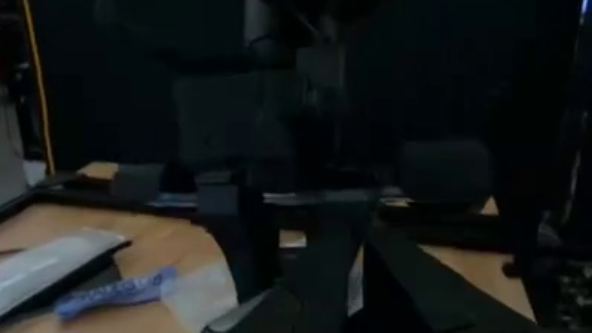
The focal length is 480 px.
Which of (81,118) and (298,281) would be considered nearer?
(298,281)

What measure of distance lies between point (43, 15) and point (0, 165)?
2.459 meters

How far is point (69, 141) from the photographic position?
1618 millimetres

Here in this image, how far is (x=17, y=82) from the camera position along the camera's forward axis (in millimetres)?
2878

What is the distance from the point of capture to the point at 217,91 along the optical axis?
0.191 meters

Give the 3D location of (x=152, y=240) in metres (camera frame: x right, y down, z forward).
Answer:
(-0.200, 0.102, 0.674)

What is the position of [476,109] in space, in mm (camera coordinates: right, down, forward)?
(273, -86, 720)

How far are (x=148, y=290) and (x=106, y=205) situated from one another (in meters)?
0.272

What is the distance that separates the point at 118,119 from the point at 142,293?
3.630 feet

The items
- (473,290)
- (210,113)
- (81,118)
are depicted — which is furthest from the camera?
(81,118)

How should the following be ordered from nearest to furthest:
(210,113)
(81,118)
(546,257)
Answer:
(210,113) < (546,257) < (81,118)

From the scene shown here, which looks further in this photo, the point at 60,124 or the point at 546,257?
the point at 60,124

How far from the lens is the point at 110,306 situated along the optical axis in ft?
1.751

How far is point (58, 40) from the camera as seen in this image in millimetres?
1505

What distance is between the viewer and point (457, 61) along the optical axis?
72.0 cm

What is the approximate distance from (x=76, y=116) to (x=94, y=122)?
0.236ft

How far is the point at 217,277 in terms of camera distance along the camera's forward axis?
0.575m

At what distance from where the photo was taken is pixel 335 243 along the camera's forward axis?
0.090 metres

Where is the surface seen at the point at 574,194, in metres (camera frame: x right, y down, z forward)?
(0.351, 0.035, 0.600)

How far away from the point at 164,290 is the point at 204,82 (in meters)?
0.410

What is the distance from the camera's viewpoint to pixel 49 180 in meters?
0.825

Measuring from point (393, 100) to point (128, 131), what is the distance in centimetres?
102.0

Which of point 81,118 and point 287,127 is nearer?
point 287,127
